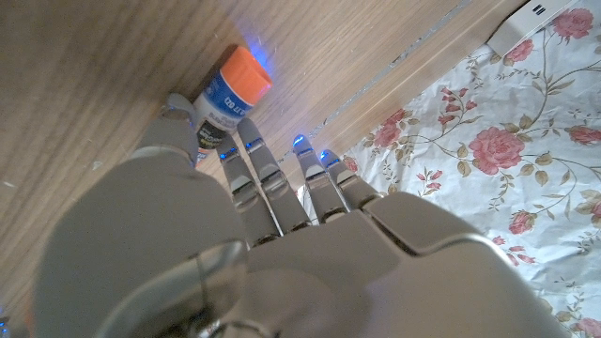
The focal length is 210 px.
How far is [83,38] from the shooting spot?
82mm

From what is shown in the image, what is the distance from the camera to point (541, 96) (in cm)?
39.7

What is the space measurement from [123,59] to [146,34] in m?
0.016

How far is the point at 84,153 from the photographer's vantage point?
123 mm

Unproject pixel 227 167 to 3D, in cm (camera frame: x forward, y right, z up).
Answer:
(12.7, -4.1, 0.3)

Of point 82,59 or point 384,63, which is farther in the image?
point 384,63

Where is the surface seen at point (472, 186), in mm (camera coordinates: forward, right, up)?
(416, 350, -23)

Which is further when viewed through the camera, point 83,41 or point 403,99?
point 403,99

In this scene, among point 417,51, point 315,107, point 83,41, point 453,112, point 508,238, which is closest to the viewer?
point 83,41

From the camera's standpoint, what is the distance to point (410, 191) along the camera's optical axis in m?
0.464

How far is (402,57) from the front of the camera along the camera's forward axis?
267 millimetres

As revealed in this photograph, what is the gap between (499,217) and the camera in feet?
1.300

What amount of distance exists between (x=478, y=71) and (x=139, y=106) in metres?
0.604

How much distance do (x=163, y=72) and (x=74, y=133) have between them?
0.180ft

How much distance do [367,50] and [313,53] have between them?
75mm

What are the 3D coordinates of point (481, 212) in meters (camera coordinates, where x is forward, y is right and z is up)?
(0.409, 0.361, -0.069)

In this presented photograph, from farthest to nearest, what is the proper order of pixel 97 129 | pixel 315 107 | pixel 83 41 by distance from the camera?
pixel 315 107 → pixel 97 129 → pixel 83 41

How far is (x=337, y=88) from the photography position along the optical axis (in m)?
0.235

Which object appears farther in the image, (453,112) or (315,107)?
(453,112)

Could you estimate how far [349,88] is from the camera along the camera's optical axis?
0.253 m

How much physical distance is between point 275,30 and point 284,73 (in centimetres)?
3.8

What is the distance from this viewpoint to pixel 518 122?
1.303 feet

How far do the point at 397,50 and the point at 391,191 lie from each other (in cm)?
30.9
